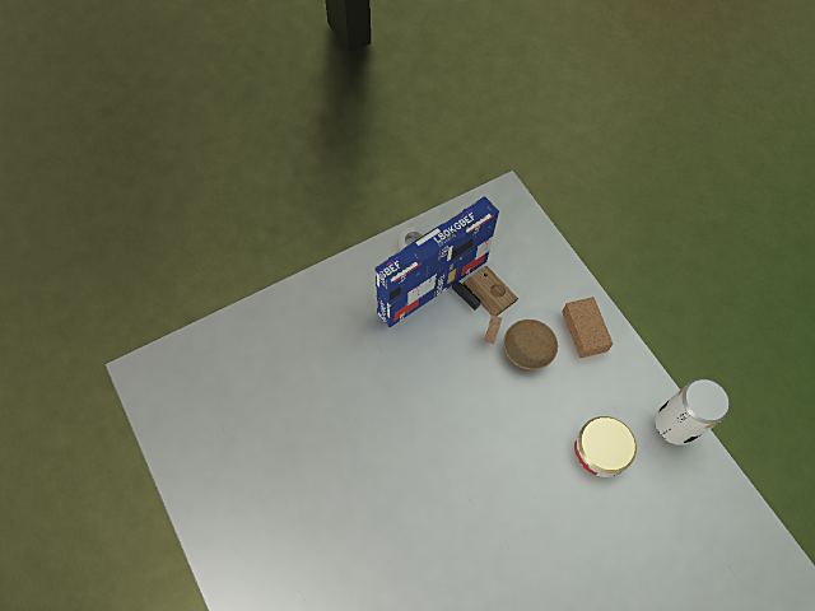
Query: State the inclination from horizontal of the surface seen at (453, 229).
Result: 1 degree
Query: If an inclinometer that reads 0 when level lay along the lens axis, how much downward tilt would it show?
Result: 65 degrees
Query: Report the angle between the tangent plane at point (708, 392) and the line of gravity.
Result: 90 degrees
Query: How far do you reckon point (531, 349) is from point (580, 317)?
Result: 4 inches
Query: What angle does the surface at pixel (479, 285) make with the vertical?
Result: 89 degrees
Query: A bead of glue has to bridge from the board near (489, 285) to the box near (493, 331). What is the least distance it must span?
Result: 1 inch
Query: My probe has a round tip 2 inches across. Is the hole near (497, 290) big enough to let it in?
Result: no
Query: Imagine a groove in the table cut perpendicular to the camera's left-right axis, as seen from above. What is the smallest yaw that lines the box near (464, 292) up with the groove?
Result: 44 degrees
